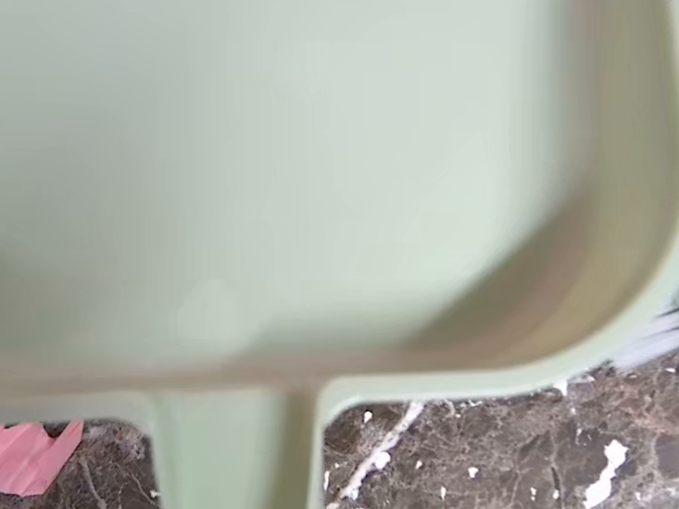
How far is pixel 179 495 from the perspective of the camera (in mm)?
72

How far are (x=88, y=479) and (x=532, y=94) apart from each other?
30.6 centimetres

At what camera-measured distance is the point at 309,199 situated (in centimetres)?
10.0

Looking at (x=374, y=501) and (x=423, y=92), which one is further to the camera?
(x=374, y=501)

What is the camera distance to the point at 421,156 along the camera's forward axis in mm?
101

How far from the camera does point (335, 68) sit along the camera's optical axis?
103 millimetres

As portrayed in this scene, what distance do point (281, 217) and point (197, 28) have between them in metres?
0.032

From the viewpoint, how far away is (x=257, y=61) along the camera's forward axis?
103 mm

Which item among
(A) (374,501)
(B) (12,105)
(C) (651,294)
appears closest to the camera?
(C) (651,294)

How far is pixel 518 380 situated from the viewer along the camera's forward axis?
0.244ft

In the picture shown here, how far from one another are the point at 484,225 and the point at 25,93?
77mm

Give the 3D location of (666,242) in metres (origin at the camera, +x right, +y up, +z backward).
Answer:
(0.038, 0.001, -0.081)

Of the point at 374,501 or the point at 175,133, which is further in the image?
the point at 374,501

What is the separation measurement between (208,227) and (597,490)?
0.252 metres

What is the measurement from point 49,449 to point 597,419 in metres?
0.279

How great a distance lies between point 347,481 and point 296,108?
23.5 centimetres

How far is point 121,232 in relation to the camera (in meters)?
0.099

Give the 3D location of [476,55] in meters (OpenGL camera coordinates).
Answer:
(0.020, 0.028, -0.104)

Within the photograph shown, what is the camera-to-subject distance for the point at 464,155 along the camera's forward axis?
0.102m

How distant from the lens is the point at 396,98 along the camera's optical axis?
10.2cm

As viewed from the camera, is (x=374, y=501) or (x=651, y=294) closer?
(x=651, y=294)

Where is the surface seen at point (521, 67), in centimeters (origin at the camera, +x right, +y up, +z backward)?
(2.6, 2.6, -10.4)

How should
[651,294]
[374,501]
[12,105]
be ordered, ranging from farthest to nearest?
[374,501]
[12,105]
[651,294]
